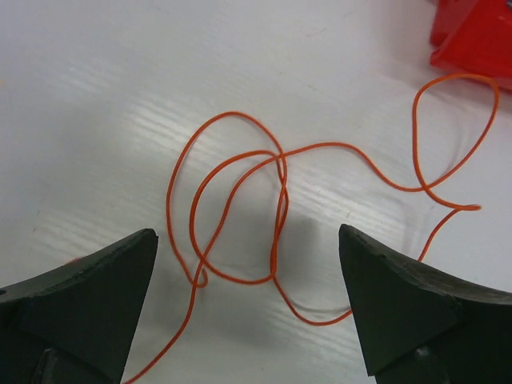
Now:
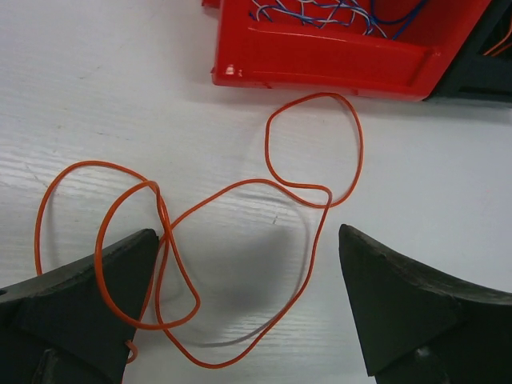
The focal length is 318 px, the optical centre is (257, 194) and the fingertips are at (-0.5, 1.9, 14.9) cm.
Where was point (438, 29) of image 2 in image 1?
out of view
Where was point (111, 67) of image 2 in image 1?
[333, 32]
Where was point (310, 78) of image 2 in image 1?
out of view
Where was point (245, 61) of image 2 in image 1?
[477, 49]
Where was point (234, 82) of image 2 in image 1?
[454, 67]
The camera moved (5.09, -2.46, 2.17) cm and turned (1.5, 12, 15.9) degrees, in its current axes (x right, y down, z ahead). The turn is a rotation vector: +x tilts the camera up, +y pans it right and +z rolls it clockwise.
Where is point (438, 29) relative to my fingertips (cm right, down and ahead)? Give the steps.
Same point in image 1: out of view, so can't triangulate
Estimated depth: about 15.7 cm
Right of the camera: about 9.1 cm
Down from the camera: about -8.3 cm
Offset = (right, down, depth) - fingertips = (9.1, -8.3, 15.7) - (-0.5, 1.9, 14.9) = (9.6, -10.2, 0.8) cm
Would closing now pinch that exact spot? no
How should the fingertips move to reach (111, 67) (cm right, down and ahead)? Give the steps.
Same point in image 1: (333, 32)
Lens distortion: small
Corrected for the turn = (333, 32) rotated by (-1.5, -12, -15.9) degrees = (221, 39)
Disparity in x = 221 - 111 = 110 px
Pixels from centre = 221 - 257 = -36 px
Depth = (focal length * move right - pixels from centre * move ahead) / disparity = (318 * 5.09 - (-36) * 2.17) / 110 = (1618.62 - (-78.12)) / 110 = 1696.74 / 110 = 15.4 cm
Right of the camera = (x - centre x) * depth / focal length = (111 - 257) * 15.4 / 318 = -7.1 cm
Down from the camera = (y - centre y) * depth / focal length = (67 - 194) * 15.4 / 318 = -6.2 cm
Offset = (right, down, depth) - fingertips = (-7.1, -6.2, 15.4) - (-0.5, 1.9, 14.9) = (-6.6, -8.1, 0.5) cm
Would closing now pinch that exact spot? no
